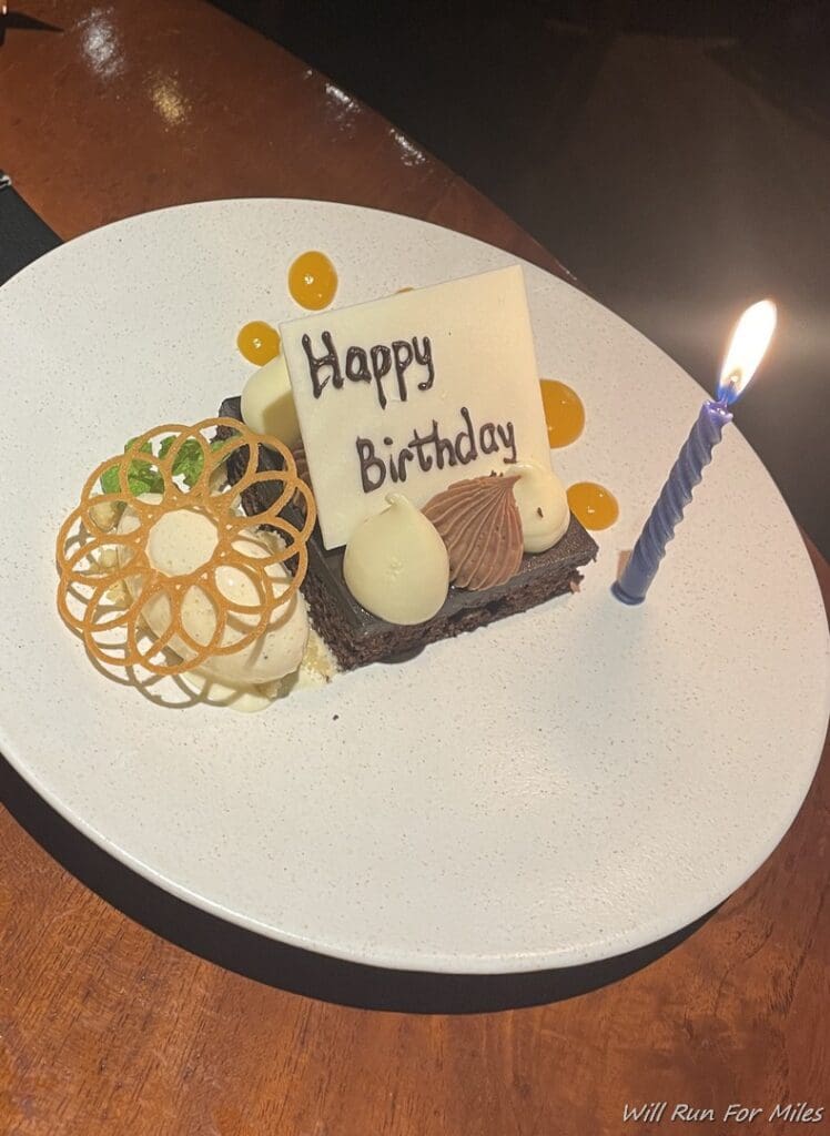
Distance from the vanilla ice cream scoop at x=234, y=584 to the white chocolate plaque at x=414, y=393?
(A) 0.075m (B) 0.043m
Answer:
A
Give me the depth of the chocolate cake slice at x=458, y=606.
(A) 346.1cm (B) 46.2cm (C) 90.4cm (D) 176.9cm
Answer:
B
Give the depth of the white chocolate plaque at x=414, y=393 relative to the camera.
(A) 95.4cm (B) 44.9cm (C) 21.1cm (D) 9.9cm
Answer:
B
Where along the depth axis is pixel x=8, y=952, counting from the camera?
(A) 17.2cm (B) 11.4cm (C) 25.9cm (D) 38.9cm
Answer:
D
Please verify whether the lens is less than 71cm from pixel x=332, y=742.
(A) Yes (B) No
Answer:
A
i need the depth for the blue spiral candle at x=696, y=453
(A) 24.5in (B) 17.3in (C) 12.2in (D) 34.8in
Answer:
B
